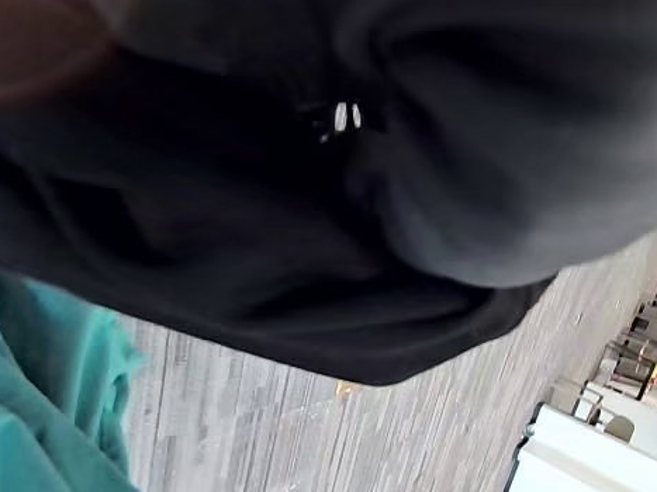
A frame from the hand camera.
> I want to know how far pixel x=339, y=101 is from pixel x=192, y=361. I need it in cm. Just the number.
90.2
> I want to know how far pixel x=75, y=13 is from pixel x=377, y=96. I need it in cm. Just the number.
4.5
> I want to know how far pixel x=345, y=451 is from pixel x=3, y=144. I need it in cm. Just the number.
145.0
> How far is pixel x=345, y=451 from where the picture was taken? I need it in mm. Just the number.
1343
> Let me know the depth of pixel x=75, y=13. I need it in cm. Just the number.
6.8
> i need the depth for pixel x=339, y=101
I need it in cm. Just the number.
6.7
